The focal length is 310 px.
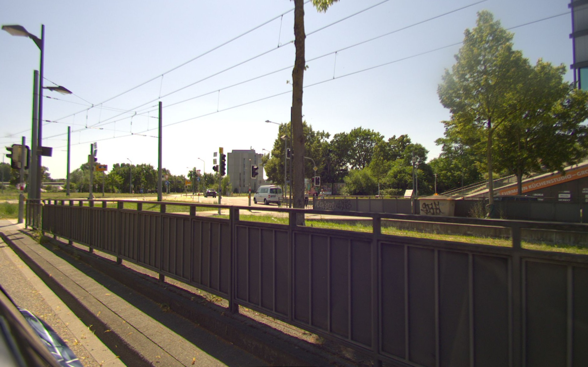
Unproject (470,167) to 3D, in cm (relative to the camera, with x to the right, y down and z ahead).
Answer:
(3429, -283, 5799)

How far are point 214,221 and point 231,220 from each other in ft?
2.55

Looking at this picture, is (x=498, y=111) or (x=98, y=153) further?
(x=98, y=153)

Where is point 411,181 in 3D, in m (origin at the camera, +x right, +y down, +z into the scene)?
(24.78, -0.16, 62.14)

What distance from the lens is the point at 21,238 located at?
7.80m

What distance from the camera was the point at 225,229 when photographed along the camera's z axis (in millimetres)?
11093

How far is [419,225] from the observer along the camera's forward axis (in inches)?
425

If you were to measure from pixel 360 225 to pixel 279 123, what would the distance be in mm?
27609

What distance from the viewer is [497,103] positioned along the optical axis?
11.2m

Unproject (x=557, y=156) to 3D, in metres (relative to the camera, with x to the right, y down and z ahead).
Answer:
(16.72, -1.56, 19.05)

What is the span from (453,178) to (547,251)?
62.0 m

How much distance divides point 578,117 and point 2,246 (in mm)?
17638

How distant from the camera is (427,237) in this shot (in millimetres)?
9403

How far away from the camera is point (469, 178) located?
5634 cm

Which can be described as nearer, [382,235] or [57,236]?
[57,236]

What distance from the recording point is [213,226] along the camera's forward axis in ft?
38.8

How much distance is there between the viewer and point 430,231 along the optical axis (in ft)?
34.5

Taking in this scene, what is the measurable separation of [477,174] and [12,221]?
64.2 meters

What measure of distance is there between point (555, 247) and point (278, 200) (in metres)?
25.7

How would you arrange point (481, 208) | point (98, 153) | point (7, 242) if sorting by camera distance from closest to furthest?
point (7, 242)
point (481, 208)
point (98, 153)

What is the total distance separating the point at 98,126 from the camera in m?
21.7

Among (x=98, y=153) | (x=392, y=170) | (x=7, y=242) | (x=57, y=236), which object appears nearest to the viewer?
(x=57, y=236)

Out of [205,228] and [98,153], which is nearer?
[205,228]
